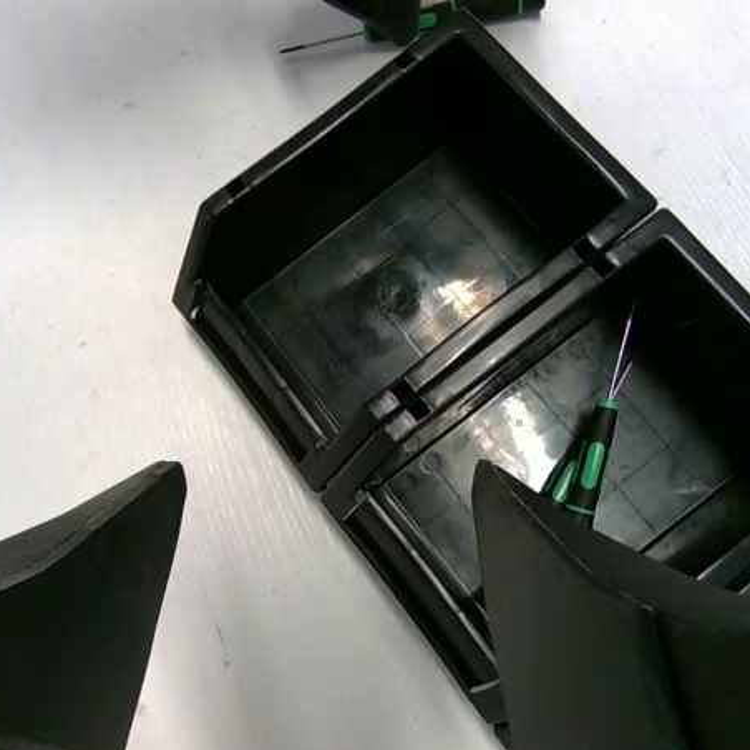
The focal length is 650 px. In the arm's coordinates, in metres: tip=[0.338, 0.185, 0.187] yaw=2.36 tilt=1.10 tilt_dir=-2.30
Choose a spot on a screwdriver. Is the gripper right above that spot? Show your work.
Screwdriver: pixel (374, 34)
Spot straight below the gripper: (370, 512)
Error right in the picture ≈ -0.002 m
Error up in the picture ≈ 0.269 m
Picture right, in the arm's axes = (cos(yaw), sin(yaw)) = (cos(2.36), sin(2.36)) = (-0.710, 0.704)
Picture up, in the arm's axes = (-sin(yaw), cos(yaw)) = (-0.704, -0.710)
Move = error right × picture right + error up × picture up = -0.002 × (-0.710, 0.704) + 0.269 × (-0.704, -0.710) = (-0.188, -0.192) m
New position = tip + move = (0.338, 0.185) + (-0.188, -0.192) = (0.150, -0.007) m
Distance to move = √((-0.188)² + (-0.192)²) = 0.269 m
Lined up (within 0.02 m)? 0.269 ≥ 0.02, so no
